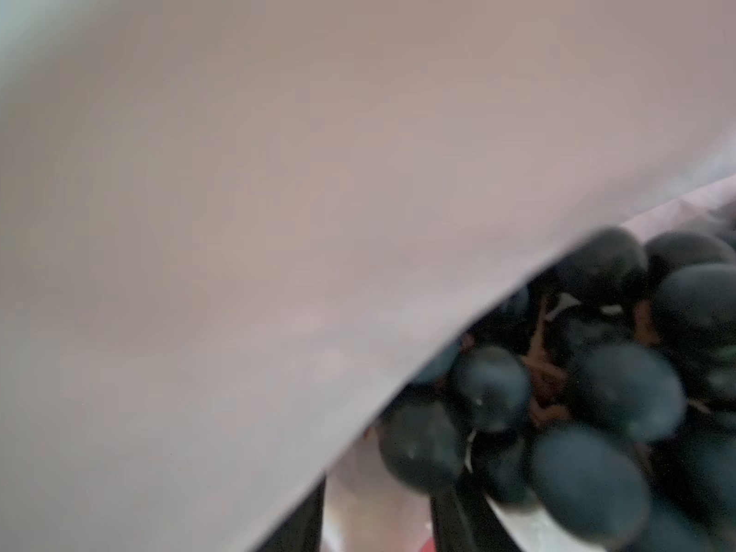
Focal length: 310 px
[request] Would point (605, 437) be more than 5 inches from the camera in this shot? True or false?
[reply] false
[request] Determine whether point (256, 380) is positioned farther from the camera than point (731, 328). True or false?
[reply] true
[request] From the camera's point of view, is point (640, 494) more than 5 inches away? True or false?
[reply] false
